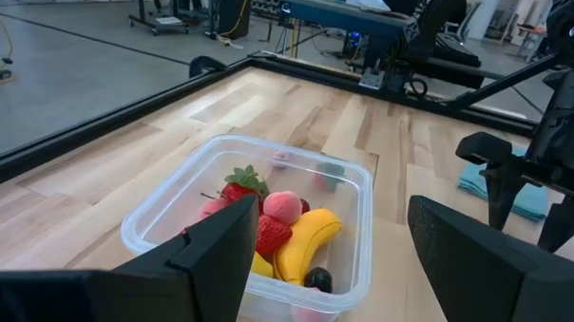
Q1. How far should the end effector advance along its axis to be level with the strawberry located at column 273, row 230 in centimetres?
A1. 14.8 cm in the pointing direction.

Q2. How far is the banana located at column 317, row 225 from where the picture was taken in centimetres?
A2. Around 30.6 cm.

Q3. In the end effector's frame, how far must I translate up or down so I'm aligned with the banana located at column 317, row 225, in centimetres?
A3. It's 11.6 cm down in the gripper's frame.

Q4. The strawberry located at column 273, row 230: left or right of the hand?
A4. For the strawberry located at column 273, row 230, it's left.

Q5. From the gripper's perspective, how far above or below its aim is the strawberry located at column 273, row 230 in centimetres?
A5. 10.9 cm down in the tool frame.

